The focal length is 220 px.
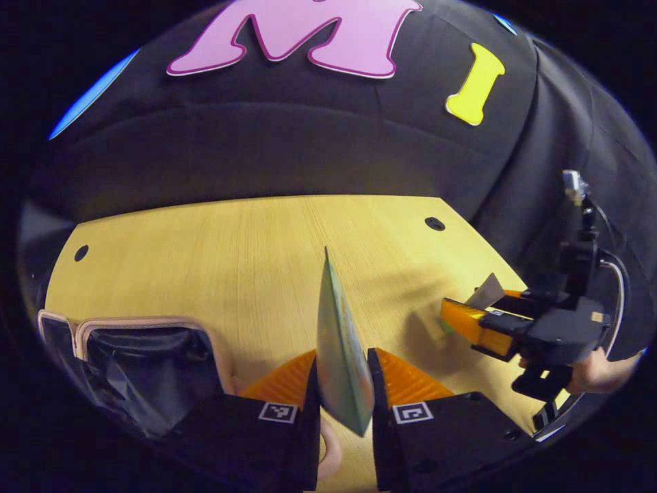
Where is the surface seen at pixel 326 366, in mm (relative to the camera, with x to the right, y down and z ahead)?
(-2, 66, 91)

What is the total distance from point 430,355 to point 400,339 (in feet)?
0.175

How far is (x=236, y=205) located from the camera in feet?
1.370

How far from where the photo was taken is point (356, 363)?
0.085 meters

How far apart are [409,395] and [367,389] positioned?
2.0 centimetres

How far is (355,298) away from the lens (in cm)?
30.7

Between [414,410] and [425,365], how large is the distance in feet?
0.736

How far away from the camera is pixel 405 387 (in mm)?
79

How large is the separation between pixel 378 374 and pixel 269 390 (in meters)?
0.058

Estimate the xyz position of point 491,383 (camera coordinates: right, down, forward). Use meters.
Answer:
(0.244, 0.241, 0.201)

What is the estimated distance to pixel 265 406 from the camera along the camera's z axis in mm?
65

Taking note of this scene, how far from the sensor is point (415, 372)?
95mm

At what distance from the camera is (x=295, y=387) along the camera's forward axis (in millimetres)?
86

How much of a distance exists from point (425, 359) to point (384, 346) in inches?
2.56

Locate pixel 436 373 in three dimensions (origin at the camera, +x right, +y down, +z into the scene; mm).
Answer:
(142, 195, 221)

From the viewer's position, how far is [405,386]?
81mm

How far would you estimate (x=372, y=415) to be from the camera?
6.3 centimetres
